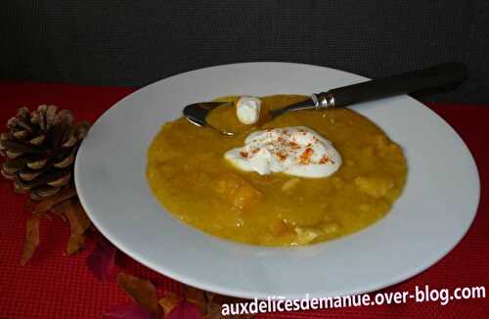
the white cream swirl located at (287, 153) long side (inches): 3.0
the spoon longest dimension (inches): 8.4
